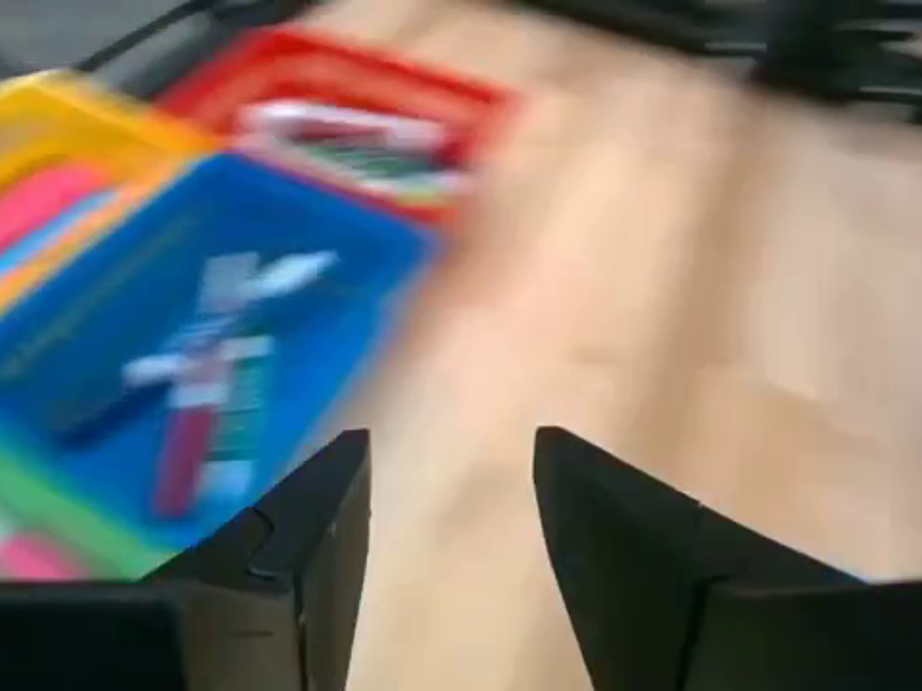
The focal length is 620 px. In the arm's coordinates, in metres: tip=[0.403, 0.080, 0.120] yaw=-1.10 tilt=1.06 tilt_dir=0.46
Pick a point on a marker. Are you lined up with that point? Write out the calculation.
Marker: at (16, 553)
Spot straight below the gripper: (423, 658)
Gap right in the image ≈ -0.138 m
Gap up in the image ≈ 0.026 m
Image right, in the arm's axes = (cos(yaw), sin(yaw)) = (cos(-1.10), sin(-1.10)) = (0.454, -0.891)
Image up, in the arm's axes = (-sin(yaw), cos(yaw)) = (0.891, 0.454)
Move = gap right · image right + gap up · image up = -0.138 · (0.454, -0.891) + 0.026 · (0.891, 0.454) = (-0.039, 0.135) m
New position = tip + move = (0.403, 0.080) + (-0.039, 0.135) = (0.364, 0.215) m
Length of the move = √((-0.039)² + 0.135²) = 0.141 m
Lined up (within 0.02 m)? 0.141 ≥ 0.02, so no
